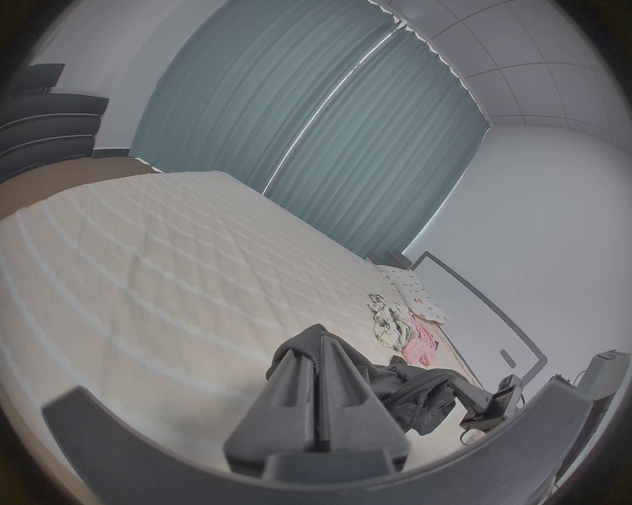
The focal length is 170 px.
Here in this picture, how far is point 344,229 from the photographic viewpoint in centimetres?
177.2

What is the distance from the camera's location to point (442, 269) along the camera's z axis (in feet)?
4.46

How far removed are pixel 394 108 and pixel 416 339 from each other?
1885 mm

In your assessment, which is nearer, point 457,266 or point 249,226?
point 249,226

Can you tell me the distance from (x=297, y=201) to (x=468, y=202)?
1.80m

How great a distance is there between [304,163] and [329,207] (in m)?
0.48

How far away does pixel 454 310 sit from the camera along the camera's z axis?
1.08 metres

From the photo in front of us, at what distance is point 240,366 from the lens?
21.8 cm

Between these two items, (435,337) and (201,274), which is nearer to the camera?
(201,274)

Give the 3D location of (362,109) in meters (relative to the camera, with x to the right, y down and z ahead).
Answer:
(0.426, -1.308, 1.242)

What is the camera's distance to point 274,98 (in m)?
1.14

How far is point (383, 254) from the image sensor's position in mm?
1984

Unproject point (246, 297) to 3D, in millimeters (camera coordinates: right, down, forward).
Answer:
(-148, 96, 344)

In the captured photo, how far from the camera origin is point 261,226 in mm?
717

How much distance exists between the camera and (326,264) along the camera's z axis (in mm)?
824

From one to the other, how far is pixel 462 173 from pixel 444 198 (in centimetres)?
42.1

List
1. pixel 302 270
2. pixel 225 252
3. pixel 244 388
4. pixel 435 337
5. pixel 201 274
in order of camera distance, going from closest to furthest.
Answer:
pixel 244 388, pixel 201 274, pixel 225 252, pixel 302 270, pixel 435 337

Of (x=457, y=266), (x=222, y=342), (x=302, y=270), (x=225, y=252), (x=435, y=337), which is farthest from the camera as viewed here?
(x=457, y=266)

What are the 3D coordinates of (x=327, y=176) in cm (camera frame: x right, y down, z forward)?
(11.0, -71.1, 151.1)

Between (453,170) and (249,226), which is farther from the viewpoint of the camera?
(453,170)

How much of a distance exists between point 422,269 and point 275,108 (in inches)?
80.69

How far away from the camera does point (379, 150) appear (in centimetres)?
142.8

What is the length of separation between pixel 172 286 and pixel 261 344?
19.1 cm
